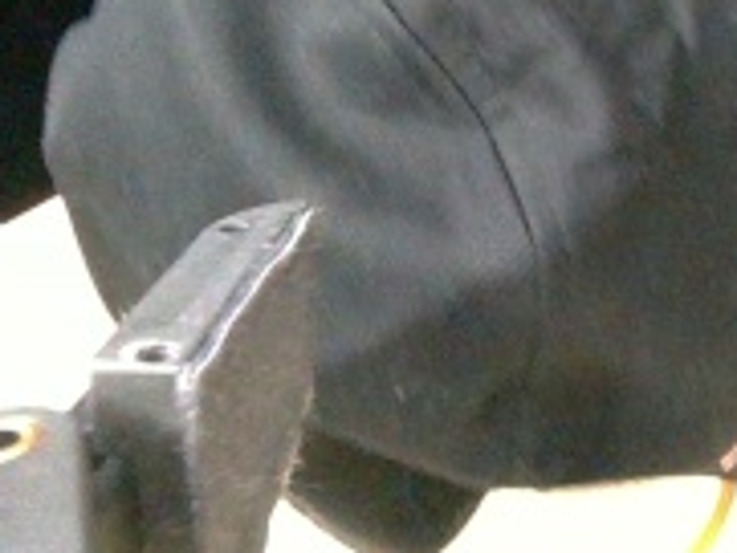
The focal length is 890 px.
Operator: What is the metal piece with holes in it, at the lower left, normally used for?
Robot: It looks like a gripper finger, which is used for grasping and holding objects.
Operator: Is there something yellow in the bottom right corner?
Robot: Yes, part of a thin yellow item shows in the bottom right corner.
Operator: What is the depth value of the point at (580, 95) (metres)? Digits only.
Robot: 0.141
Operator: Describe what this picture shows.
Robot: A blurry close-up shows a large dark grey item that looks like fabric with a thin dark line across it, behind a metal gripper finger, with a bright pale surface beneath.
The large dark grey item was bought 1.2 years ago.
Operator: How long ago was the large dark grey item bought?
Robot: It was bought 1.2 years ago.
